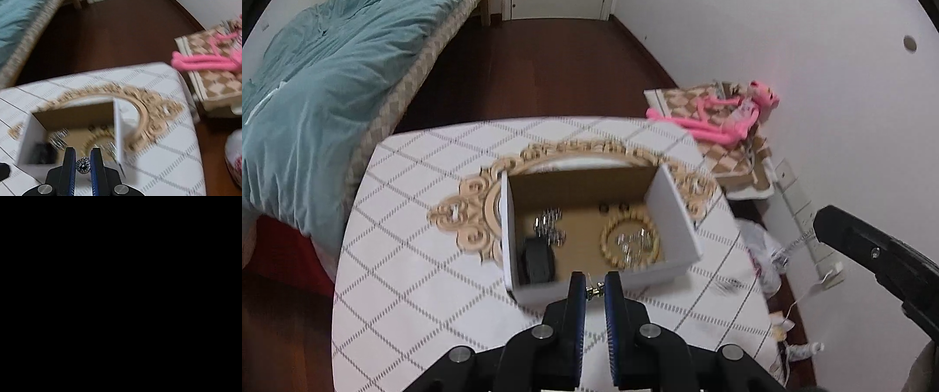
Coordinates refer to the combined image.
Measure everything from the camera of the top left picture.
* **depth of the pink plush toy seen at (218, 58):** 0.750 m.
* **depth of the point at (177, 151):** 0.313 m.
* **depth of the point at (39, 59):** 1.475 m.
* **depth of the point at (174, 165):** 0.296 m.
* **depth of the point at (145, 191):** 0.274 m.
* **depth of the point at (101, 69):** 1.230 m.
